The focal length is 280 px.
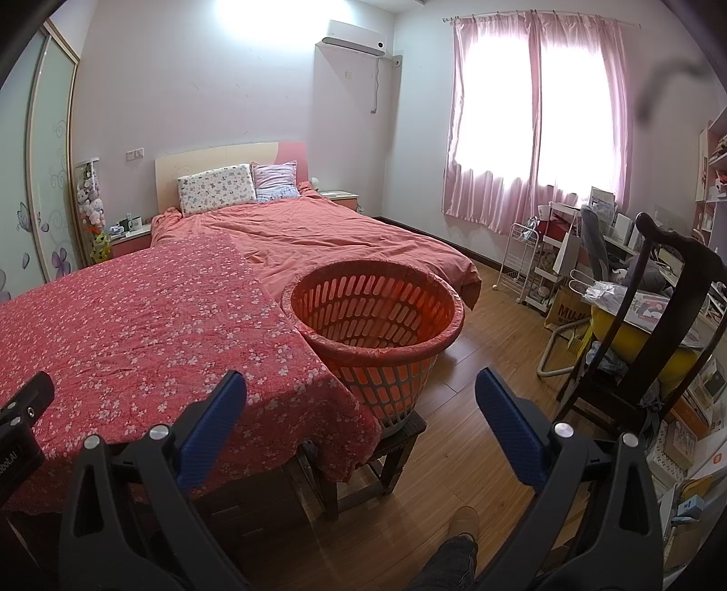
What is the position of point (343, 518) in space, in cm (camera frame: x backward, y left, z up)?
(-68.3, 5.8, -70.0)

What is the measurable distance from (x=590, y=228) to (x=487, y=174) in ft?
5.084

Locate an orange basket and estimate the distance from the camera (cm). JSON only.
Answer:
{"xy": [373, 314], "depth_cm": 58.6}

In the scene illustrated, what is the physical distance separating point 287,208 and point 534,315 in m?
2.011

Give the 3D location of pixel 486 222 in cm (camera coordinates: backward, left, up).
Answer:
(-235.5, -116.0, 69.6)

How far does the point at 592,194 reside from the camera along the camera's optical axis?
136.7 centimetres

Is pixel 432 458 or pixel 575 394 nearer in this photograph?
pixel 575 394

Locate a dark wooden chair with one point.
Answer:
(662, 338)

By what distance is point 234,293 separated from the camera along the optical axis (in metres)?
0.386

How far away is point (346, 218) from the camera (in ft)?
6.071

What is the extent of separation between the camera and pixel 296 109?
2313 mm

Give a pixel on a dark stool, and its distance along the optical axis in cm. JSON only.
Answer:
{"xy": [386, 450], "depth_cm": 49.9}

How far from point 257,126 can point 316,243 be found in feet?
5.797

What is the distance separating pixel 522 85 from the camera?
1553mm

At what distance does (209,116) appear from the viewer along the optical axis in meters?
1.852

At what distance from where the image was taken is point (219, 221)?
1.716m

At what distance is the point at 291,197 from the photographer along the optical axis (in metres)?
2.329

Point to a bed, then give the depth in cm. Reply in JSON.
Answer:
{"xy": [327, 237], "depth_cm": 144.9}

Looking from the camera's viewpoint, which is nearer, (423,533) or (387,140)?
(423,533)

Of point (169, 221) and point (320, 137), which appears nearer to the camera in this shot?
point (169, 221)

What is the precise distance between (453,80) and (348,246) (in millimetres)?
2294
